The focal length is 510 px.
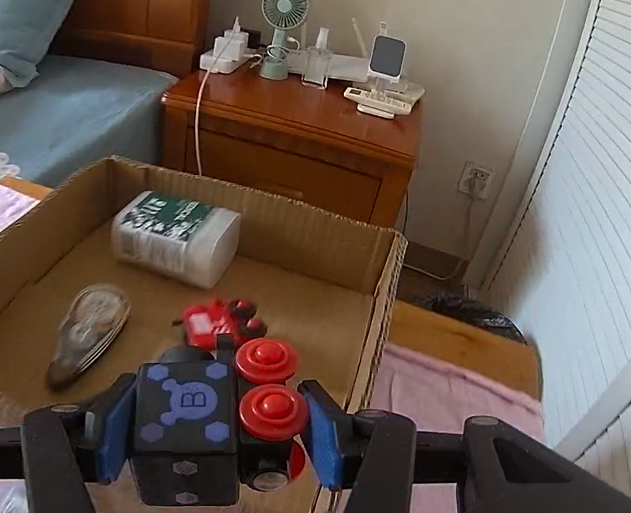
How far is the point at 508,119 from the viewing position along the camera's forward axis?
3.826ft

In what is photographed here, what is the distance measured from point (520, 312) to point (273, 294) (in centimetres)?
83.3

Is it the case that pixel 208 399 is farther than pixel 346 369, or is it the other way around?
pixel 346 369

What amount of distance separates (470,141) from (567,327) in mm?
588

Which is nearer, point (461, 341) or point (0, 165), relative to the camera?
point (461, 341)

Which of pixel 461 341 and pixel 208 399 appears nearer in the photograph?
pixel 208 399

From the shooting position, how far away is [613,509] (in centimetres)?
5.9

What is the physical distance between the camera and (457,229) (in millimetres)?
1363

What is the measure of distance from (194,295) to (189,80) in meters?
0.714

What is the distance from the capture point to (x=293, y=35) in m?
1.113

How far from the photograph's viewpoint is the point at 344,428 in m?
0.102

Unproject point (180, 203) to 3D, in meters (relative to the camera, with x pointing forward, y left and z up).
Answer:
(0.382, 0.103, 0.041)

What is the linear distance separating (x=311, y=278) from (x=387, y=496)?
345mm

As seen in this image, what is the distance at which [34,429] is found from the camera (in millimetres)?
78

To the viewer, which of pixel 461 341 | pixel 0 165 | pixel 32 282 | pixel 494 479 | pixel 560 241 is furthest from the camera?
pixel 560 241

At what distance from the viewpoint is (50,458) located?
0.227 ft

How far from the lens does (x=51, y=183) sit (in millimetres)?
673

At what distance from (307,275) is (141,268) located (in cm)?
13.2

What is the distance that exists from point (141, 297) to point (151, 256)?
0.100ft

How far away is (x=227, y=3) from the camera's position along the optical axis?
110.6cm

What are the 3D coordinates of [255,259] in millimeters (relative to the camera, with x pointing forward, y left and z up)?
(414, 49, -2)

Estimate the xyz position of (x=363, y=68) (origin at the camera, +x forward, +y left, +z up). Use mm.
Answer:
(1063, -115, 408)

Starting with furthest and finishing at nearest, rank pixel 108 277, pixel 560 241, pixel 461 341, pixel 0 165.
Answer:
pixel 560 241, pixel 0 165, pixel 461 341, pixel 108 277
